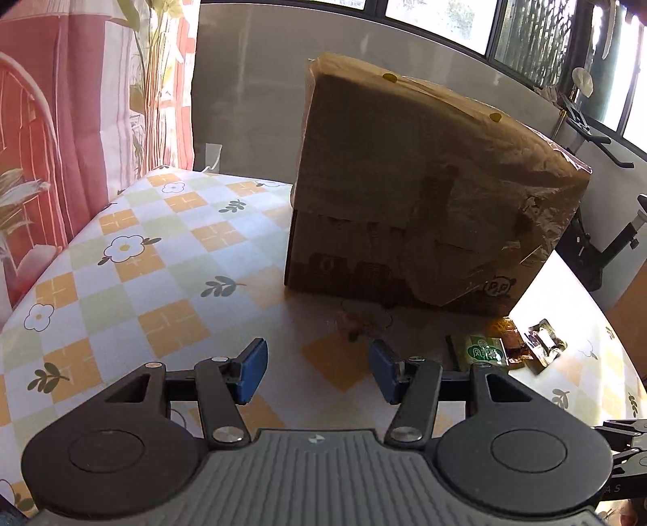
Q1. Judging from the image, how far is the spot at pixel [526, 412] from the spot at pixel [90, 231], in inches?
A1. Somewhere around 18.2 inches.

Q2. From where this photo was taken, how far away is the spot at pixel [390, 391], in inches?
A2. The camera is 4.2 inches from the spot at pixel [390, 391].

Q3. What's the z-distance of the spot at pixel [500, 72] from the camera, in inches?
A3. Approximately 45.9 inches.

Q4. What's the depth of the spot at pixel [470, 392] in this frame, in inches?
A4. About 3.0 inches.

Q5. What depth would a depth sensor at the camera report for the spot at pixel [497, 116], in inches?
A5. The camera is 7.2 inches from the spot at pixel [497, 116].

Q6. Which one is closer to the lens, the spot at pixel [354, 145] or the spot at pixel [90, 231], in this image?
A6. Closer: the spot at pixel [354, 145]

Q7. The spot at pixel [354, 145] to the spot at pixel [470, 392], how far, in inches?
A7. Close to 7.5 inches.

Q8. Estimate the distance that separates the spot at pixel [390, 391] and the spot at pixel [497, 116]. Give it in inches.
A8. 8.6 inches or so.

